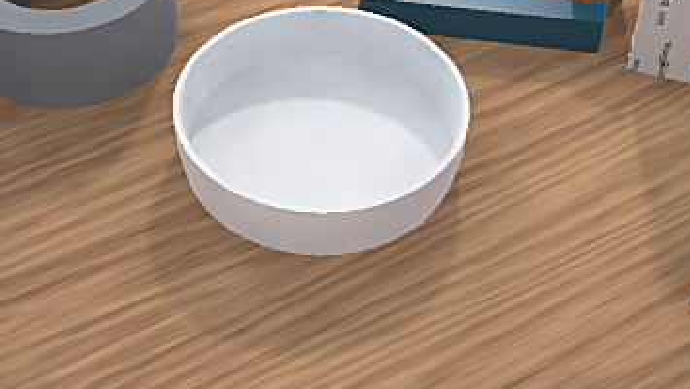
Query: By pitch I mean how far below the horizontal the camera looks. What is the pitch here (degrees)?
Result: 48
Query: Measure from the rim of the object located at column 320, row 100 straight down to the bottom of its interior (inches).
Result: 1.0
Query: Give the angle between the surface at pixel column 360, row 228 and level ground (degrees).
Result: 86
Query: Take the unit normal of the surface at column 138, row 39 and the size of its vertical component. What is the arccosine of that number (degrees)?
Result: 90
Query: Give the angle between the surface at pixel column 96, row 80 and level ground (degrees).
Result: 90
